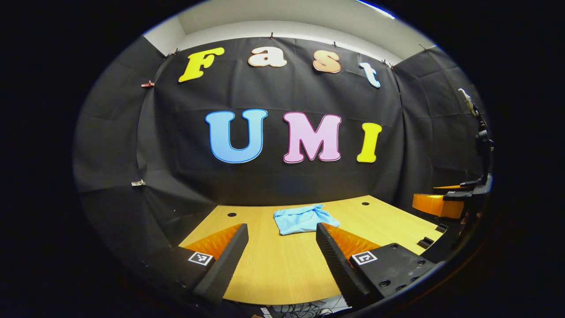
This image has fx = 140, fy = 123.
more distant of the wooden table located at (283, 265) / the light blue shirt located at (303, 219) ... light blue shirt
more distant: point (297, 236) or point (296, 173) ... point (296, 173)
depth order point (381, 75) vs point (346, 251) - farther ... point (381, 75)
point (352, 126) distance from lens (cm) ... 80.2
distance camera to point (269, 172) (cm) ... 78.4
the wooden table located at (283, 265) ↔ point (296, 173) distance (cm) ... 55.8
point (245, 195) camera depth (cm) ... 81.6
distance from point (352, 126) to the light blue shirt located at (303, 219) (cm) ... 68.1
